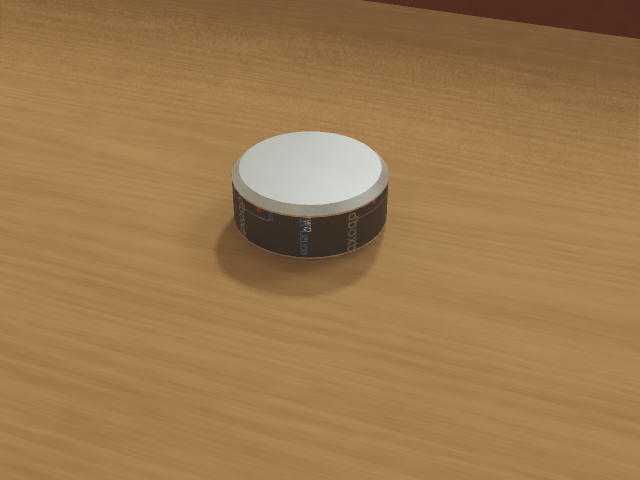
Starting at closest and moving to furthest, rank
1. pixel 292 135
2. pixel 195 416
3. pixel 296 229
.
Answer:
pixel 195 416 → pixel 296 229 → pixel 292 135

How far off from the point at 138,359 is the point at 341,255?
0.12 meters

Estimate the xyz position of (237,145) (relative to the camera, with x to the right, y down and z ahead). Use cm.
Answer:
(-5.2, -6.0, 59.5)

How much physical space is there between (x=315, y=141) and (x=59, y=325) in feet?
0.57

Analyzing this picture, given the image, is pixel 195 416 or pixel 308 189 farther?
pixel 308 189

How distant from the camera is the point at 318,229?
18.87 inches

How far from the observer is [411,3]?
1019 mm

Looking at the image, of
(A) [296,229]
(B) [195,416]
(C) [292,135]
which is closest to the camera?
(B) [195,416]

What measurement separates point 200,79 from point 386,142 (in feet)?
0.52

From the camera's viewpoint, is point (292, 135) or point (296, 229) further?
point (292, 135)

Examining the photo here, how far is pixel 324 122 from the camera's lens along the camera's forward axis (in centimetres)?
62.0

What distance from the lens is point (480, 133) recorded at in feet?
2.00

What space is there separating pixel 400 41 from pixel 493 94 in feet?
0.35

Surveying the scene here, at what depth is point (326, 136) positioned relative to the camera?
533 mm

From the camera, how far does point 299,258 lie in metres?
0.49

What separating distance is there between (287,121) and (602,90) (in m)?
0.23

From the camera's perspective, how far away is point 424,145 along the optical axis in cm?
59.6

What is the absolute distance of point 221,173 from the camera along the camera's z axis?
22.33 inches

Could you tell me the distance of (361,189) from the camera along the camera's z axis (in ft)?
1.60

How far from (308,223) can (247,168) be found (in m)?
0.05

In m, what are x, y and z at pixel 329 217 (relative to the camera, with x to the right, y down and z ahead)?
(0.005, -0.011, 0.476)

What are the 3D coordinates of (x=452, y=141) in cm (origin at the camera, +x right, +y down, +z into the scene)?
(8.5, -6.3, 60.0)

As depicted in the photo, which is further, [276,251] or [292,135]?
[292,135]
